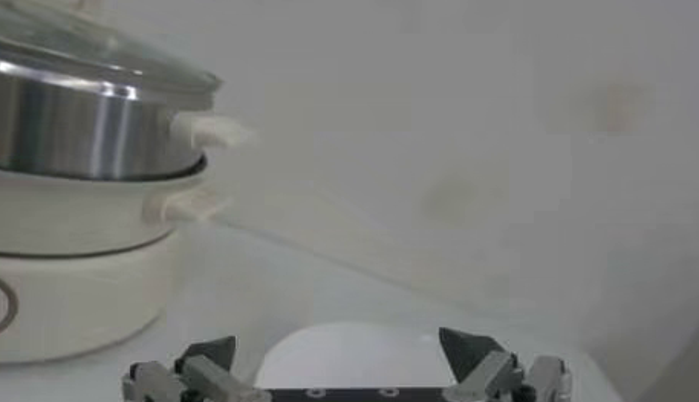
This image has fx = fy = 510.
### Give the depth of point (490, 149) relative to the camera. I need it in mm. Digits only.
680

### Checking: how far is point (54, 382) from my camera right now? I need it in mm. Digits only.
339

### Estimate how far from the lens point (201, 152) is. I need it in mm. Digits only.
420

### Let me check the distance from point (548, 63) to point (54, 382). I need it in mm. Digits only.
630

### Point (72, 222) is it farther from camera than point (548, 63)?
nope

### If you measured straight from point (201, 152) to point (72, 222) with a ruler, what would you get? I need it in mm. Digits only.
130

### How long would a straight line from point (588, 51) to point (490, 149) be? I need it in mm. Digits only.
162

